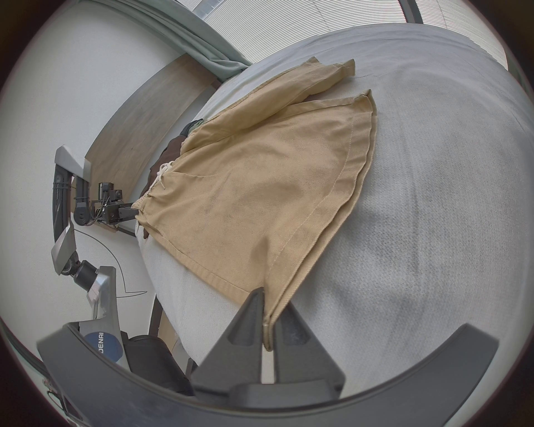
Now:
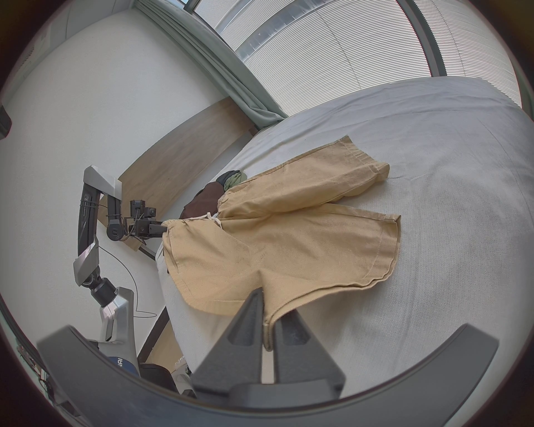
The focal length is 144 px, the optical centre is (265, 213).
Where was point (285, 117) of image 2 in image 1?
[250, 64]
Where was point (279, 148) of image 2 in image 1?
[243, 87]
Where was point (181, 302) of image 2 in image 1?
[158, 259]
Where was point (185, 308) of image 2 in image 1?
[162, 262]
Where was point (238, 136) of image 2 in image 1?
[200, 91]
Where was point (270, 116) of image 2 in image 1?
[233, 65]
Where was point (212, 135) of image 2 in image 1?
[171, 94]
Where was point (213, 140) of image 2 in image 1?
[173, 99]
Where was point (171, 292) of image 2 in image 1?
[150, 255]
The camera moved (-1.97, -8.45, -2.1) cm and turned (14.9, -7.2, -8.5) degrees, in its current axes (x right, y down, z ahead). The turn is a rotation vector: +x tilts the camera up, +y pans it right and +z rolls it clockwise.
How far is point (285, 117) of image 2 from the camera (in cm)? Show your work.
In image 1: (250, 64)
Lens distortion: too large to triangulate
Estimated depth ≈ 113.0 cm
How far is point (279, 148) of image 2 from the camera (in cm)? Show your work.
In image 1: (243, 87)
Lens distortion: too large to triangulate
Estimated depth ≈ 60.4 cm
